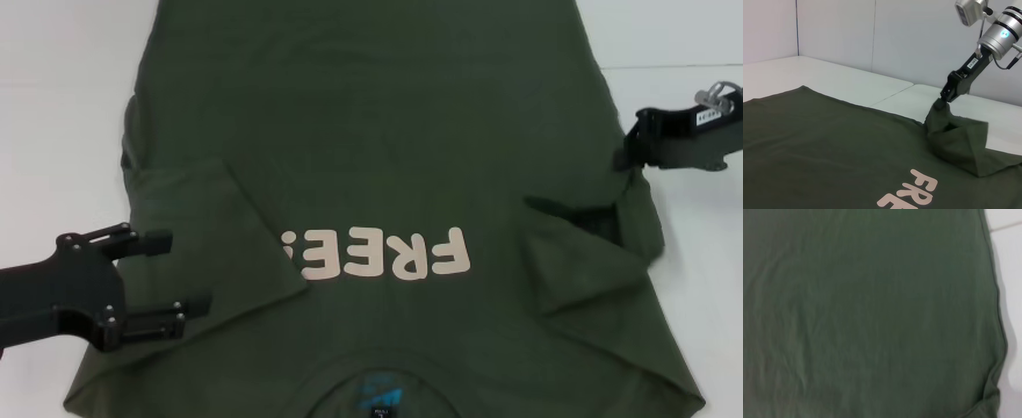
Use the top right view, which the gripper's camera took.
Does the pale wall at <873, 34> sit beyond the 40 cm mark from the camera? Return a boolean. True
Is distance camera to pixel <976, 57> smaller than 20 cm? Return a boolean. False
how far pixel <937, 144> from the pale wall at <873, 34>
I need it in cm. About 59.0 cm.
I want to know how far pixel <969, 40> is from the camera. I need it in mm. About 807 mm.
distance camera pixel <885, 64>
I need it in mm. About 986 mm.
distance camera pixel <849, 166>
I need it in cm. About 44.2 cm.
